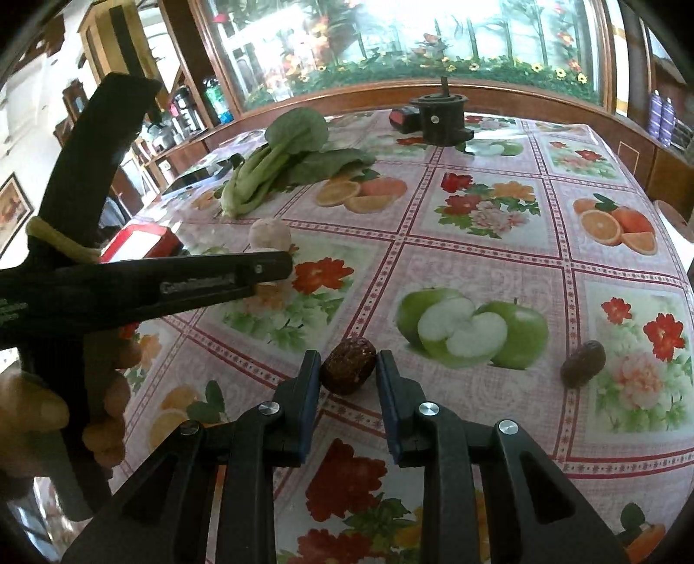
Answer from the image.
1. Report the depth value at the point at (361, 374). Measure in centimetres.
11 cm
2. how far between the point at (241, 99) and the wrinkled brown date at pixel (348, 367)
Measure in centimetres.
157 cm
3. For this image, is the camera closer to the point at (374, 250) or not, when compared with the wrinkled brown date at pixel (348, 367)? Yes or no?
no
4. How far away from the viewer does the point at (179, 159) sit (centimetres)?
130 cm
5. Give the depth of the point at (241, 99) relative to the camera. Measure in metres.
1.11 m
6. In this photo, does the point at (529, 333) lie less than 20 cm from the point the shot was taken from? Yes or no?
yes
